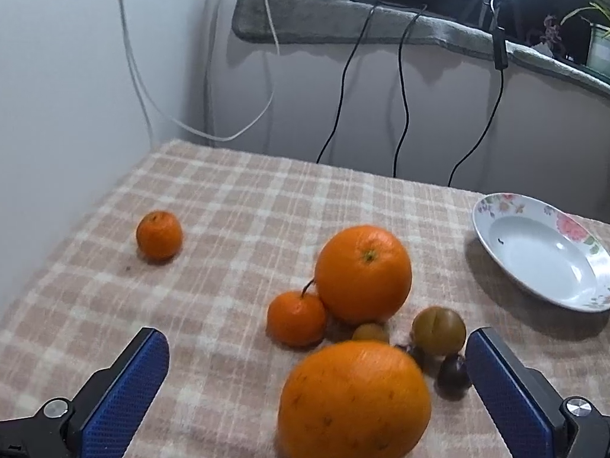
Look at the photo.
(1) Suppose the arm on whichever side of the frame is closer handles the brown fruit at column 437, row 330. Is that the right-side arm?
Solution: yes
(2) Assuming x increases rightward, does the white flowered plate at column 543, row 247 have a smaller x-coordinate than the image's centre pixel?
Solution: no
(3) If the camera pans right, does the white flowered plate at column 543, row 247 leave the frame later or earlier than whatever is at the centre right now?
Solution: later
